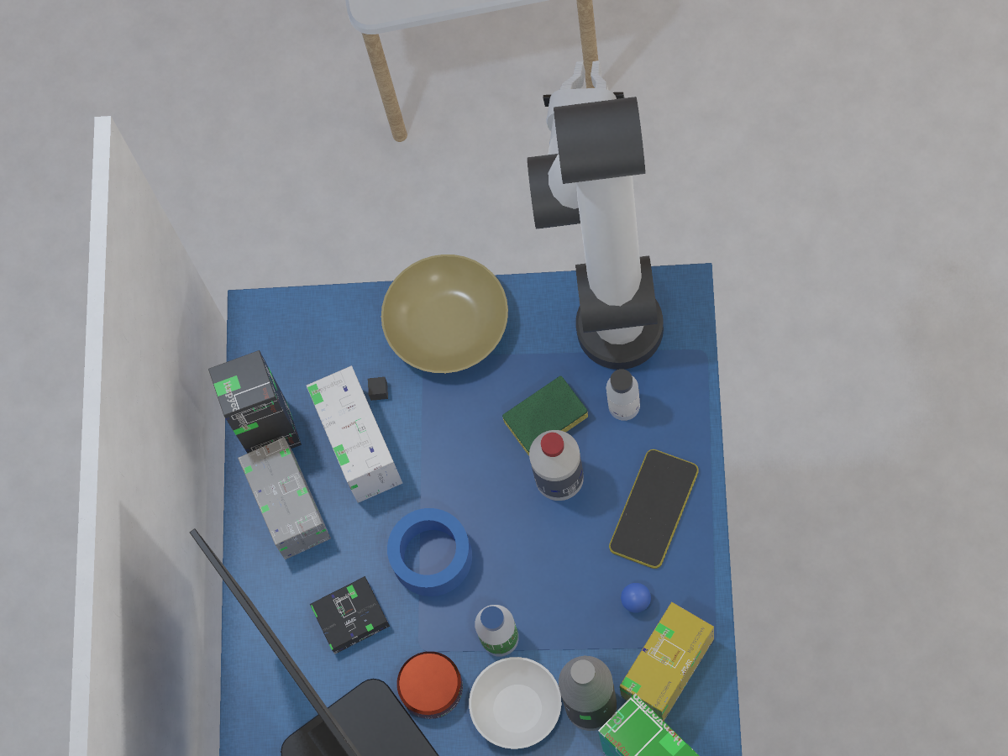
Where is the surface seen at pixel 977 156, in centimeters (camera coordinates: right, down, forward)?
(88.3, -41.3, 423.2)

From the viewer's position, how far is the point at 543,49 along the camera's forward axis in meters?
4.386

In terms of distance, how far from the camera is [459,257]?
125.17 inches

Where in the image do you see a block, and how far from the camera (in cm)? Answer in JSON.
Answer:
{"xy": [377, 388], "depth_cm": 314.0}

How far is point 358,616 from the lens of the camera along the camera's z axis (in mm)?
3029

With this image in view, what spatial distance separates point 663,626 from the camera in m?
2.943

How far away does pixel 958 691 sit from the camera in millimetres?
3898

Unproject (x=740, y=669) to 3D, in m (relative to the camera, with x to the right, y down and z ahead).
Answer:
(0.411, 0.508, 3.944)

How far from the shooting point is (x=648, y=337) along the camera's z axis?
10.233 feet

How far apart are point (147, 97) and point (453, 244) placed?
68.8cm

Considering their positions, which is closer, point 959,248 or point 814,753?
point 814,753

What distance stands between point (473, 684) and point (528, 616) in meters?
0.129

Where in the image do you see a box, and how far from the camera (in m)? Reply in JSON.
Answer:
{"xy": [253, 402], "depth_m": 2.956}

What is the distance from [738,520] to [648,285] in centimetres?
113.2

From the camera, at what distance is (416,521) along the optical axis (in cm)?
304.5

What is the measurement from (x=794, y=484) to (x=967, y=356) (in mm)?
397

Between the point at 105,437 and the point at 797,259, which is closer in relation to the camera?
the point at 105,437

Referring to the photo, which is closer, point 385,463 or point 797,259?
point 385,463

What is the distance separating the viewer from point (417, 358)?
3.155 meters
